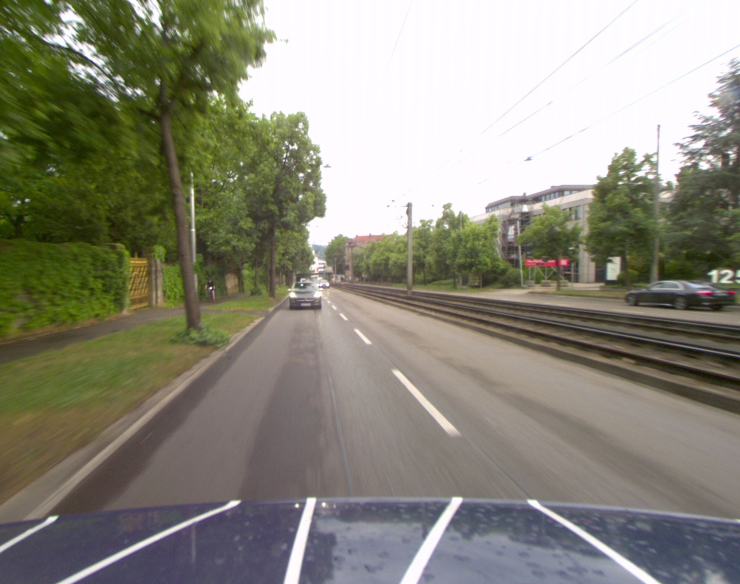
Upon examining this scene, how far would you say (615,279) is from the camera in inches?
1636

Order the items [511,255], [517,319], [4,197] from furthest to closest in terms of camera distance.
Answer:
[511,255]
[4,197]
[517,319]

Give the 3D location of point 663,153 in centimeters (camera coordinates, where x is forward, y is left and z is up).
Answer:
(3084, -1866, 903)

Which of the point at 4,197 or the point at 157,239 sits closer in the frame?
the point at 157,239

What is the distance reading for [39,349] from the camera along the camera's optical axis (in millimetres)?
9166

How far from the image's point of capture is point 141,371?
655 centimetres

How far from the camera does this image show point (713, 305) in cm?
2261

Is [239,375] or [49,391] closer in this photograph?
[49,391]

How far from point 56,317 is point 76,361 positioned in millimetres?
5573

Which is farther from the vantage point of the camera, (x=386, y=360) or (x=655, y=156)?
(x=655, y=156)

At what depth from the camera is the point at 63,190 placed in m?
18.0

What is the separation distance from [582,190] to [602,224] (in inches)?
1575

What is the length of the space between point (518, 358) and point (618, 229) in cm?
2671

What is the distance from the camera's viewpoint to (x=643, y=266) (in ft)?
133

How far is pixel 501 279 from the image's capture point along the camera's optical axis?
5694cm

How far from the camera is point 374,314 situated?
1958 cm

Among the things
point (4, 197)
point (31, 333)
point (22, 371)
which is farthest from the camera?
point (4, 197)

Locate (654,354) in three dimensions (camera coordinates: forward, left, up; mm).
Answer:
(9547, -5546, -1231)

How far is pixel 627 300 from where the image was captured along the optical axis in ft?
104

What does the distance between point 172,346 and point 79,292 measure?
6863mm

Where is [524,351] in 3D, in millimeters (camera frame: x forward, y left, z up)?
(9499, -3086, -1227)

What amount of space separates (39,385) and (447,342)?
8597 millimetres

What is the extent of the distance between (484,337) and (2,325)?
12044 millimetres
